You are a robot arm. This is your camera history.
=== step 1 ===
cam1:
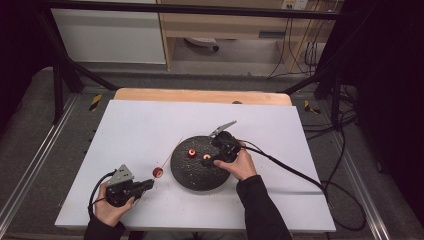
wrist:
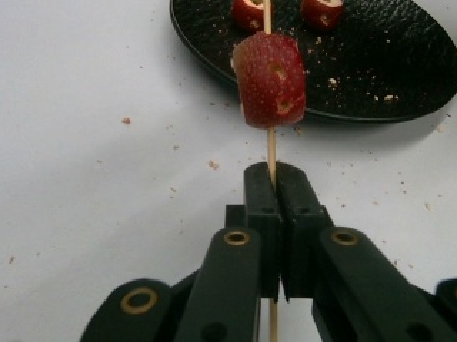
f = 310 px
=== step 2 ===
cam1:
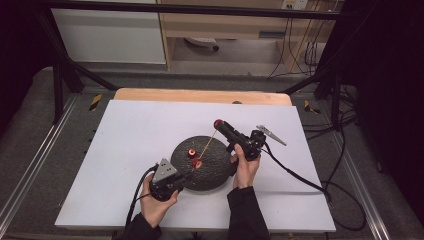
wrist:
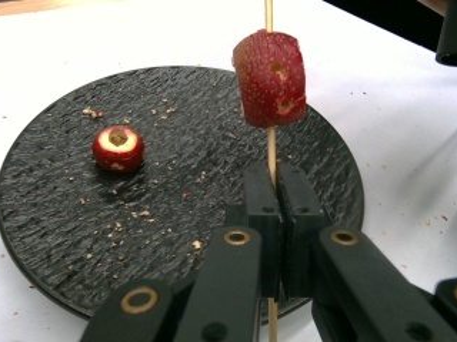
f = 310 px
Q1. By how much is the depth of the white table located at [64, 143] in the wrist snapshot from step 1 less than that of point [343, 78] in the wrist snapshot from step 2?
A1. 17.0cm

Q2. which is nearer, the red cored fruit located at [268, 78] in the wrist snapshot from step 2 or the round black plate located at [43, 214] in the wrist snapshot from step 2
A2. the red cored fruit

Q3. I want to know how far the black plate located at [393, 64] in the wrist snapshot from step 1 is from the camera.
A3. ~21.8cm

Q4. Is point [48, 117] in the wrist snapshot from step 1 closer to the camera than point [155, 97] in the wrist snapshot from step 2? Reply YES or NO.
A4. YES

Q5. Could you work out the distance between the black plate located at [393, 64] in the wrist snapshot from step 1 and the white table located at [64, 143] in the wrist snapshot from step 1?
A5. ~21.9cm

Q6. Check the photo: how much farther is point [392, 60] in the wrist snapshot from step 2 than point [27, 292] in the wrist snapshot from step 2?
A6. ~22.6cm

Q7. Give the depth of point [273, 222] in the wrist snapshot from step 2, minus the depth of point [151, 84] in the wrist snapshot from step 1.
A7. -11.7cm

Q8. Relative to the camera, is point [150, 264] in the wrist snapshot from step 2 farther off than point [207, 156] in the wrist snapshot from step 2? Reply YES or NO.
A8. NO

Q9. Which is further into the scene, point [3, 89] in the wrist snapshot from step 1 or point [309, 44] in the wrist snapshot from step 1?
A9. point [309, 44] in the wrist snapshot from step 1

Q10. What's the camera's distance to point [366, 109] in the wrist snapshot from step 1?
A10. ~17.3cm

